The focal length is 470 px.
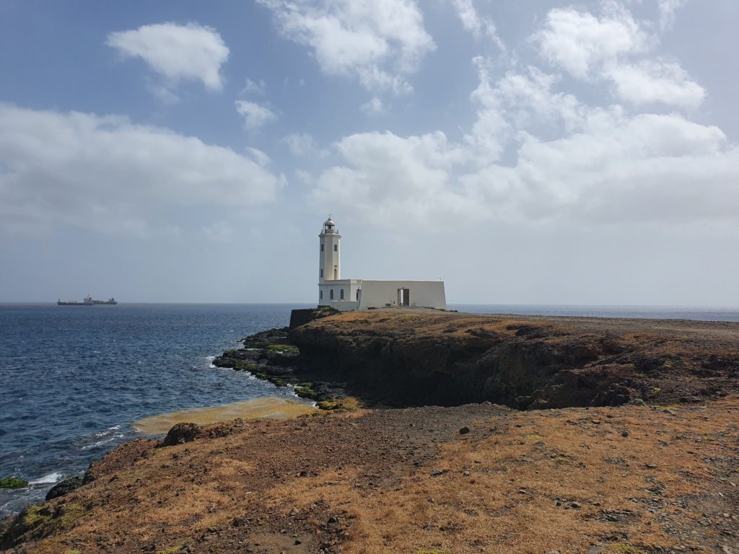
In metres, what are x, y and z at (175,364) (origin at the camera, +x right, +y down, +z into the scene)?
(-18.96, 8.55, 45.38)

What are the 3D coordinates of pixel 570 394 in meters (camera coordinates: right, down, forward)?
(7.26, 4.26, 16.81)

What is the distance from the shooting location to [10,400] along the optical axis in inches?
1184

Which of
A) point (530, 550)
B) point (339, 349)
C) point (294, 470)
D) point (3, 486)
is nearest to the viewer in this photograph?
point (530, 550)

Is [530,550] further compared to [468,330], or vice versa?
[468,330]

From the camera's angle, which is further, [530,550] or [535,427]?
[535,427]

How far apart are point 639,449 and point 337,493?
6.41 metres

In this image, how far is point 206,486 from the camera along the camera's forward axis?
11.0m

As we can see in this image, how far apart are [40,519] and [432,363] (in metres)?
18.9

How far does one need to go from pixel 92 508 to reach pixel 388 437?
7.62 meters

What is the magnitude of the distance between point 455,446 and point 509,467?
2315 millimetres

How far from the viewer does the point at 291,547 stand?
7.73 meters

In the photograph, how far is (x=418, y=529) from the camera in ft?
24.7

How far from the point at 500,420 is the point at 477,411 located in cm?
328

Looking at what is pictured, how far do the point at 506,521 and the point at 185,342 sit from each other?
67153mm

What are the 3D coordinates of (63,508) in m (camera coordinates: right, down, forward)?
(-7.40, 5.60, 11.24)

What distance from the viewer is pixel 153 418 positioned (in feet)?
83.8

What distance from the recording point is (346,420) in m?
16.6

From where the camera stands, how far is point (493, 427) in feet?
42.3

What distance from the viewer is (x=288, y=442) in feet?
45.8

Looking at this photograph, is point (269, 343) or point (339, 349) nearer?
point (339, 349)

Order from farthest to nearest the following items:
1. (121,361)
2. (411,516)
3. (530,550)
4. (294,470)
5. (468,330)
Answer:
(121,361) → (468,330) → (294,470) → (411,516) → (530,550)

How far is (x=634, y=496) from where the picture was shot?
310 inches
